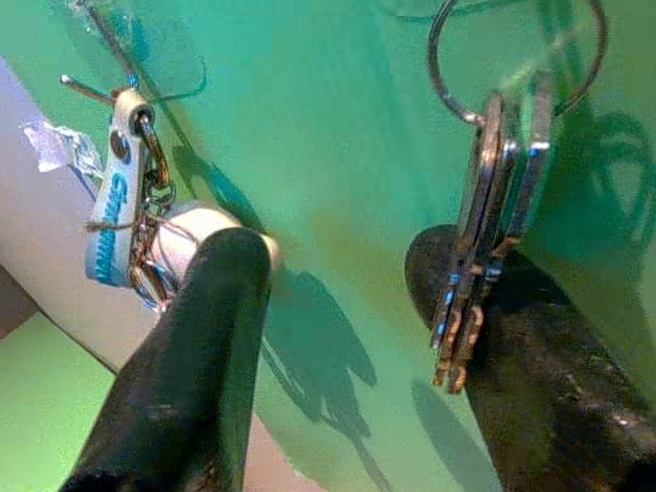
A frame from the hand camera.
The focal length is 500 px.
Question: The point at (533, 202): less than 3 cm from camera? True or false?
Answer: False.

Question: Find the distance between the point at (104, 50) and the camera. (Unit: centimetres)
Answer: 13.1

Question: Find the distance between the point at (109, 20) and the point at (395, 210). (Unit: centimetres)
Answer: 8.5

